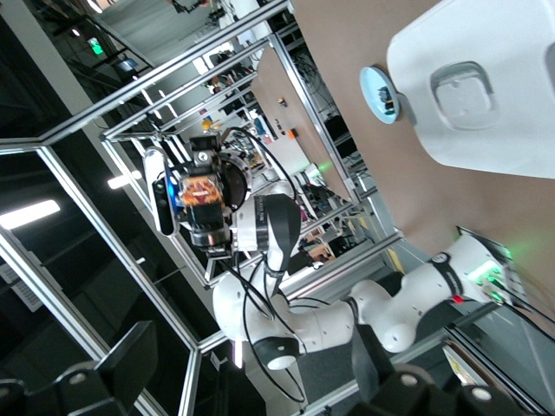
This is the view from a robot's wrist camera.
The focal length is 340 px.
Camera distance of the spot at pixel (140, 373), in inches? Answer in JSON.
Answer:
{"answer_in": 5.2}
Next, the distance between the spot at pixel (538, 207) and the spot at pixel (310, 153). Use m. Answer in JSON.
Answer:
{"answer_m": 2.141}
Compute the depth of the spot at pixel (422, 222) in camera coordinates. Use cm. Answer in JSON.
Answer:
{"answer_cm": 126.1}
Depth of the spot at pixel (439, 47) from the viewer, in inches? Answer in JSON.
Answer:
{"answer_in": 17.3}
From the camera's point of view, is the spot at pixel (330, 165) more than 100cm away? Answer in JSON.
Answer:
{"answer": true}
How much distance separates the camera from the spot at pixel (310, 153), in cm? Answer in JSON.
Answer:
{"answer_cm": 273.2}
